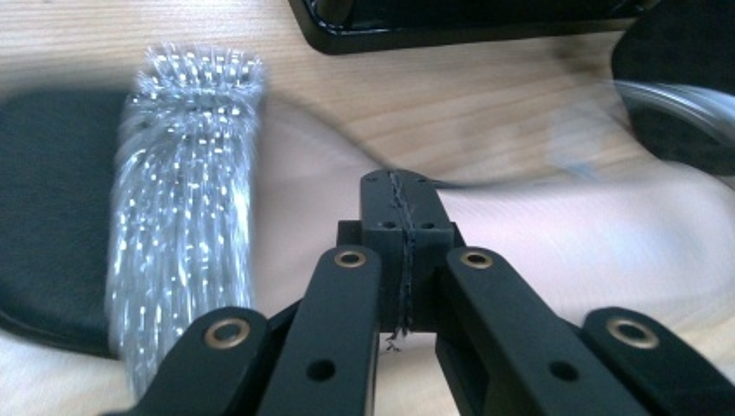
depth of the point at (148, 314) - 9.7 centimetres
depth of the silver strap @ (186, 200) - 11.1 centimetres
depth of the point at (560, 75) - 23.6 centimetres
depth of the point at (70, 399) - 10.6 centimetres
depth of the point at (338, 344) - 5.6 centimetres
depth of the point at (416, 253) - 8.7 centimetres
